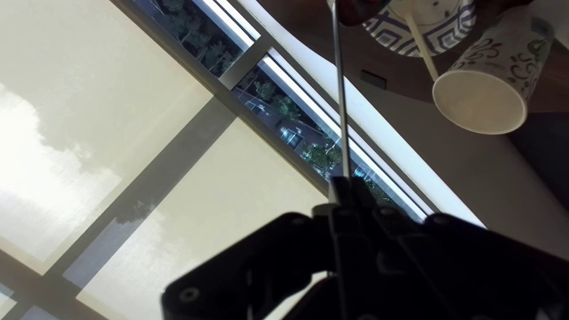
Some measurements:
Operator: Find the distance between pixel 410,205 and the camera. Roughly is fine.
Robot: About 129 cm
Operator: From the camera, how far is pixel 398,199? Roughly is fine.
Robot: About 130 cm
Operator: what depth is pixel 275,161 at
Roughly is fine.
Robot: About 94 cm
